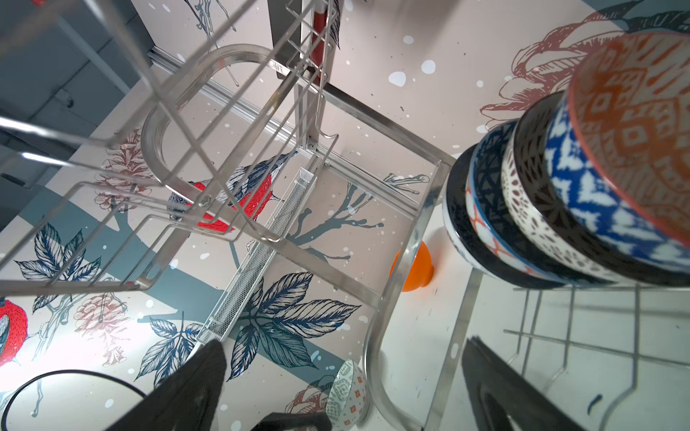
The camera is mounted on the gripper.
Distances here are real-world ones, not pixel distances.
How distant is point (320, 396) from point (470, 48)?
77 cm
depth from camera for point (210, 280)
66 cm
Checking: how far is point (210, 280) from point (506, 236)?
70 cm
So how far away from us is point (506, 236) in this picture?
15 cm
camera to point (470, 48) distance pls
34 cm
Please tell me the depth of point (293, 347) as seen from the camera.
65 cm
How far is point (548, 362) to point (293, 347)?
58 cm
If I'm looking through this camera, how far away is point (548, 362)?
21 cm
